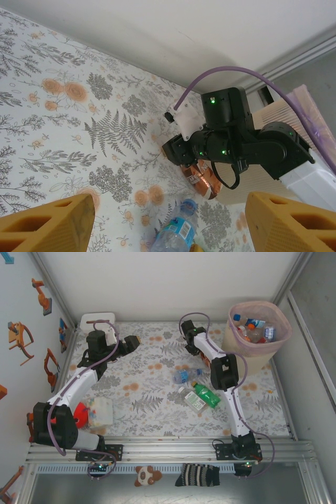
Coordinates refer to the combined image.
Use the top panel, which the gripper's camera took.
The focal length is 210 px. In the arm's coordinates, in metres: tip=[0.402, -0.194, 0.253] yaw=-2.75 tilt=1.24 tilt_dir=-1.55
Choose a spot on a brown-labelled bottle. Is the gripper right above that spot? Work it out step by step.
Brown-labelled bottle: at (202, 178)
Going straight down, the gripper lands at: (17, 249)
Offset right in the image ≈ 0.293 m
Offset up in the image ≈ 0.151 m
Image right, in the arm's axes = (cos(yaw), sin(yaw)) = (cos(-2.75), sin(-2.75)) = (-0.924, -0.382)
Image up, in the arm's axes = (-sin(yaw), cos(yaw)) = (0.382, -0.924)
Move = offset right × image right + offset up × image up = 0.293 × (-0.924, -0.382) + 0.151 × (0.382, -0.924) = (-0.213, -0.251) m
Goal = tip + move = (0.402, -0.194) + (-0.213, -0.251) = (0.189, -0.445) m
Distance to move = √((-0.213)² + (-0.251)²) = 0.329 m
Lined up (within 0.02 m)? 0.329 ≥ 0.02, so no
